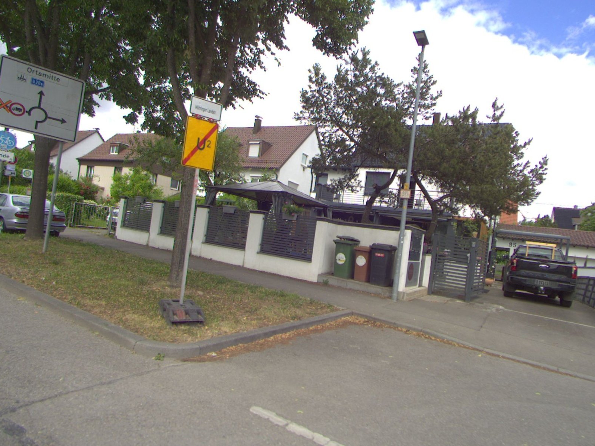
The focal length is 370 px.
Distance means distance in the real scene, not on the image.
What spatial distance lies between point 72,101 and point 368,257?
26.9 feet

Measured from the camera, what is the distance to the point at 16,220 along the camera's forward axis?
40.5ft

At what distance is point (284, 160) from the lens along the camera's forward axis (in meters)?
31.0

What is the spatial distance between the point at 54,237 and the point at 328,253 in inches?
380

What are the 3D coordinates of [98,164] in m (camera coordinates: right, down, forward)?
(-22.44, -6.36, 43.42)

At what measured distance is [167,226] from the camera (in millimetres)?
14202

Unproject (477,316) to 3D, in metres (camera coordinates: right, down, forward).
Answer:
(3.91, 1.95, 7.68)

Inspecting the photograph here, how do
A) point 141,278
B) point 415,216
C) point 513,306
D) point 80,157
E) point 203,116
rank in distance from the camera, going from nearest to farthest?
point 203,116
point 141,278
point 513,306
point 415,216
point 80,157

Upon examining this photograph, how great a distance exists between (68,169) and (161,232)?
43985 mm

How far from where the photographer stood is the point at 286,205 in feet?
39.7

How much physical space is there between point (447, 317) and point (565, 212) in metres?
62.6

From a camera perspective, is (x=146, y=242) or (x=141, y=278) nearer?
(x=141, y=278)

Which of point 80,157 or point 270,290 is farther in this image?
point 80,157

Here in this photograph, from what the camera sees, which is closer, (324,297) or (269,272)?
(324,297)

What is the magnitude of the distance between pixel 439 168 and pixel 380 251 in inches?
112

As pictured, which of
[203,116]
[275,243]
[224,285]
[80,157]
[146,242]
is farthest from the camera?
[80,157]

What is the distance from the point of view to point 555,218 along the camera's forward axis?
2190 inches

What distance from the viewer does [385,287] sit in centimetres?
902

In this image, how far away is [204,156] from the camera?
16.3 ft

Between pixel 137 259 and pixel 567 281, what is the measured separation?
483 inches

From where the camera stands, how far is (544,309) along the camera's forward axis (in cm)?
962

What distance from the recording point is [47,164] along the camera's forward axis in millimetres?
10694

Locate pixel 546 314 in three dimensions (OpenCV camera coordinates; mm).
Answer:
(6254, 2224, 8767)
